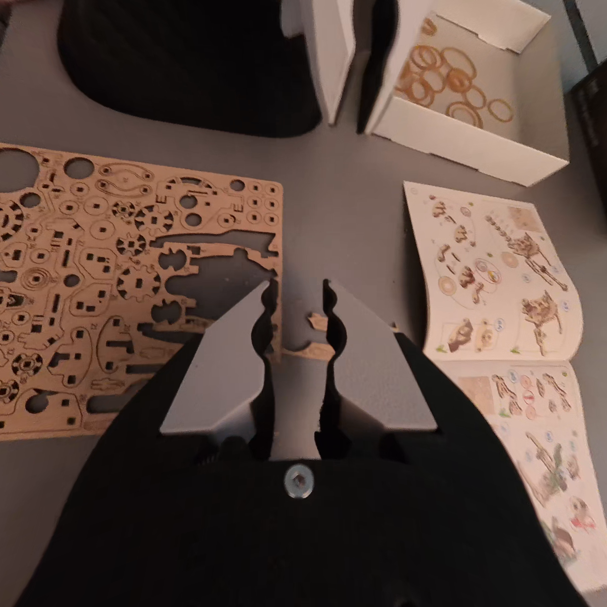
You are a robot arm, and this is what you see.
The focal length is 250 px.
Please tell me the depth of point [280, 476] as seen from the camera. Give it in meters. 0.051
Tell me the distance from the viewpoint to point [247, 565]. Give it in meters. 0.040
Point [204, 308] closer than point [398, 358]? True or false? false
